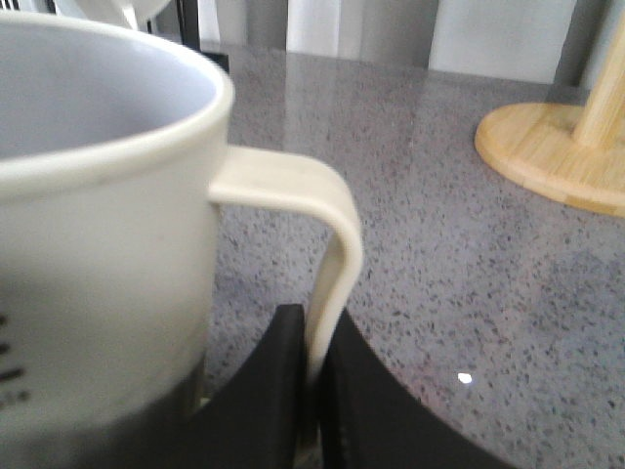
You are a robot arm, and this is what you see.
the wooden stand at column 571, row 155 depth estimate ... 26.9 cm
